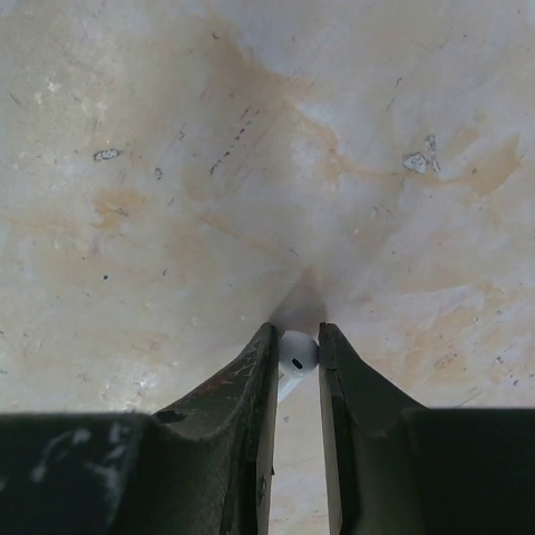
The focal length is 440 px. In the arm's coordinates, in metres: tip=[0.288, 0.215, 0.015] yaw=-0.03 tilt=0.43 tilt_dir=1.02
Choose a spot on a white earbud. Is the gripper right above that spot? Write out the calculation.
White earbud: pixel (297, 346)
Where the gripper would land: (302, 330)
Error right in the picture ≈ -0.003 m
Error up in the picture ≈ -0.002 m
Picture right, in the arm's axes = (cos(yaw), sin(yaw)) = (cos(-0.03), sin(-0.03)) = (1.000, -0.030)
Picture up, in the arm's axes = (-sin(yaw), cos(yaw)) = (0.030, 1.000)
Move = error right × picture right + error up × picture up = -0.003 × (1.000, -0.030) + (-0.002) × (0.030, 1.000) = (-0.003, -0.002) m
New position = tip + move = (0.288, 0.215) + (-0.003, -0.002) = (0.285, 0.213) m
Distance to move = √((-0.003)² + (-0.002)²) = 0.004 m
Lined up (within 0.02 m)? 0.004 < 0.02, so yes
